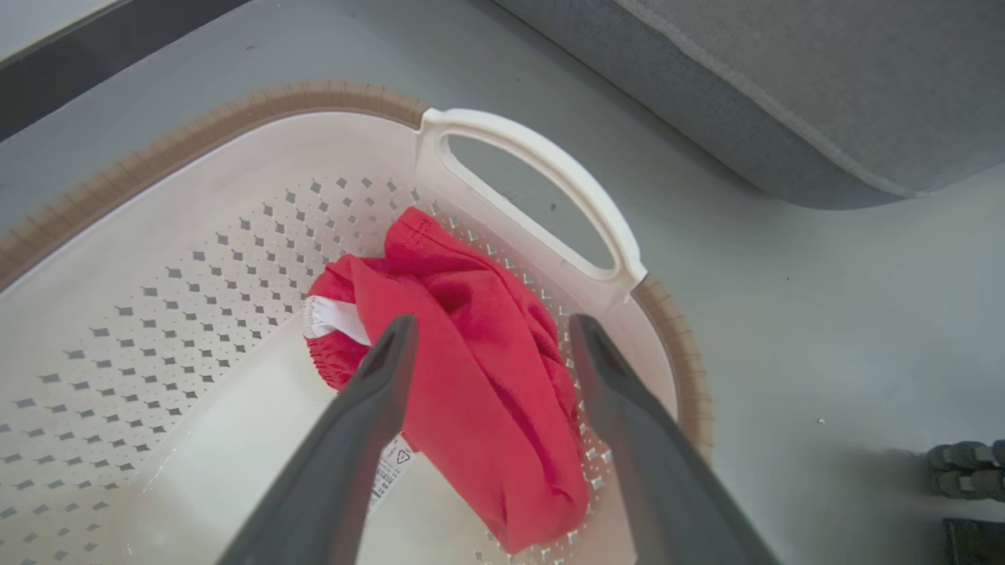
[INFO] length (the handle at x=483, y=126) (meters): 0.109
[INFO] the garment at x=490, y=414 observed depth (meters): 0.131
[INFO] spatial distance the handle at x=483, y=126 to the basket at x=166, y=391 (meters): 0.218
